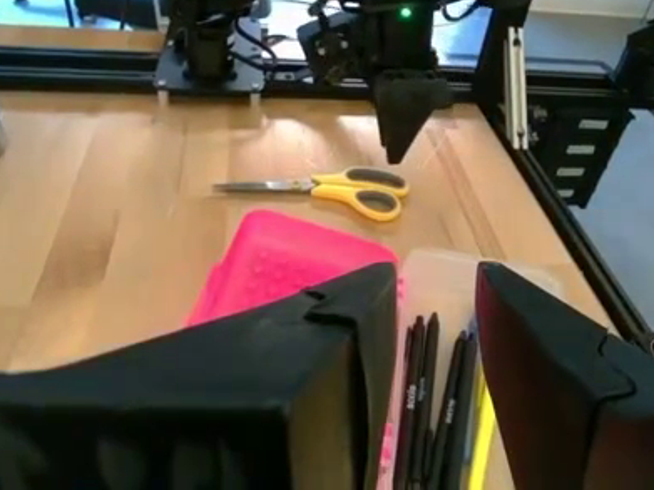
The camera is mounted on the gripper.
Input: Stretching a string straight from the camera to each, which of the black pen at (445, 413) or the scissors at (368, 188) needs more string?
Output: the scissors
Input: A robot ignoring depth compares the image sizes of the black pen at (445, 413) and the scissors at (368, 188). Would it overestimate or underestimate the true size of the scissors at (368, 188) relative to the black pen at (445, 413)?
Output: underestimate
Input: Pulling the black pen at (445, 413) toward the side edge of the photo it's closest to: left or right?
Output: right
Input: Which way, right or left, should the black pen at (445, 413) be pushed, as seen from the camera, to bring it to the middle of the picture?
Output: left
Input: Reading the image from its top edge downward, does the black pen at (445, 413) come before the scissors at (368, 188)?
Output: no
